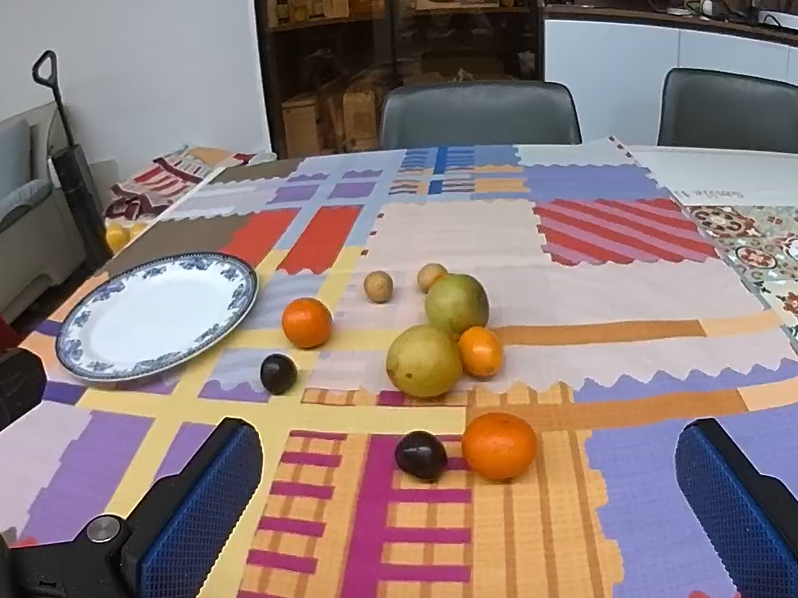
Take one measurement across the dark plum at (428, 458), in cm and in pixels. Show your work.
Physical size ≈ 3.1 cm
Endpoints: (396, 442), (447, 468)
Size in pixels = √((447 − 396)² + (468 − 442)²) = 57 px
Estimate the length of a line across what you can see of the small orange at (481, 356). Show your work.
Physical size ≈ 3.6 cm
Endpoints: (475, 327), (486, 378)
Size in pixels = √((486 − 475)² + (378 − 327)²) = 52 px
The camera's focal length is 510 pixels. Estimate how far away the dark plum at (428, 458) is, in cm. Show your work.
Depth = focal length × physical size / size in pixels = 510 × 3.1 / 57 = 27.7 cm
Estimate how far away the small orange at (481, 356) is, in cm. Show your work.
Depth = focal length × physical size / size in pixels = 510 × 3.6 / 52 = 35.3 cm
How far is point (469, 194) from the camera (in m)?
0.66
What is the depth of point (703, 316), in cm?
39.9
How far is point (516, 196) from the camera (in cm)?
65.2
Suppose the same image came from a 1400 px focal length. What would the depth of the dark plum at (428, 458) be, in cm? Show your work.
Depth = focal length × physical size / size in pixels = 1400 × 3.1 / 57 = 76.1 cm
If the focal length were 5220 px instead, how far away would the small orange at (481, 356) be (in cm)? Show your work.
Depth = focal length × physical size / size in pixels = 5220 × 3.6 / 52 = 361.4 cm
